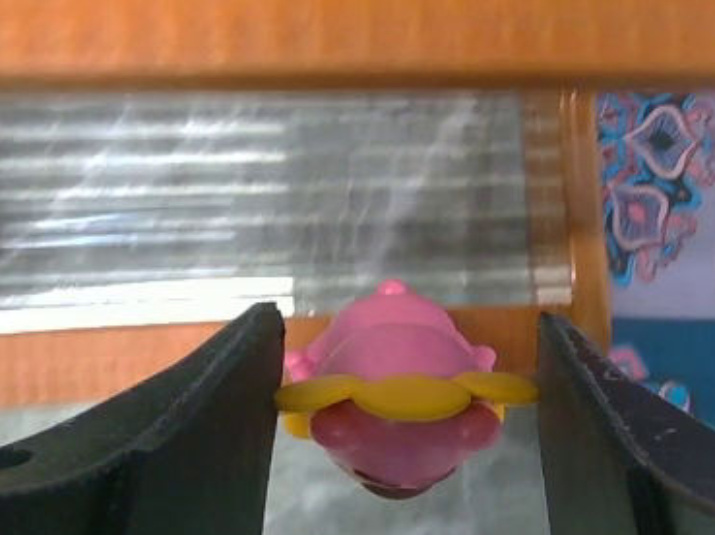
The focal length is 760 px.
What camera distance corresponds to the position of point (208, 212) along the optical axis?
9.33 inches

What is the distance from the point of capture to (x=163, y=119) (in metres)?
0.24

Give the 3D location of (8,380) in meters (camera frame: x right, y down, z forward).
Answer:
(-0.089, 0.029, 0.208)

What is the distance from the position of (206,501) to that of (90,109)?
0.17m

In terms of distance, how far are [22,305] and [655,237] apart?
19.5 cm

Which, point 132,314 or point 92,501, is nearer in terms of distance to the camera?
point 92,501

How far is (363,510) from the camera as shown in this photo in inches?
9.08

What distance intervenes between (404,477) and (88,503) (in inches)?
3.51

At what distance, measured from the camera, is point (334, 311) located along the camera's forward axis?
0.772ft

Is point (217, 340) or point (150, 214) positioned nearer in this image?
point (217, 340)

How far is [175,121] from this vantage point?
239 mm

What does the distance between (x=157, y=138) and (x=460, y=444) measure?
0.465 feet

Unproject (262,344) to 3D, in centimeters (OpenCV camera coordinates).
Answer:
(-1.5, 1.3, 12.8)

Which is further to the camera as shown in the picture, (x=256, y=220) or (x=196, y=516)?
(x=256, y=220)

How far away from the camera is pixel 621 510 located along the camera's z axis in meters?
0.08

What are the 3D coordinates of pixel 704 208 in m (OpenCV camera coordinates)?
(0.115, -0.019, 0.240)

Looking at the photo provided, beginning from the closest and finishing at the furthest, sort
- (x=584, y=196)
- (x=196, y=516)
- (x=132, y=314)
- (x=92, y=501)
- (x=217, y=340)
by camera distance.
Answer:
(x=92, y=501)
(x=196, y=516)
(x=217, y=340)
(x=584, y=196)
(x=132, y=314)

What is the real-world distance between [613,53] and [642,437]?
4.4 centimetres

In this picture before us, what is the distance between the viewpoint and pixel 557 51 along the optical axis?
0.268 ft

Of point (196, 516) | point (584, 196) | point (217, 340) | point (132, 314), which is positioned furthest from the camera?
point (132, 314)

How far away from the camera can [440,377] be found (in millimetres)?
151

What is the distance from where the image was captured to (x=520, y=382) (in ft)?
0.49

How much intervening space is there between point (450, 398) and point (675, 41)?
0.08 metres
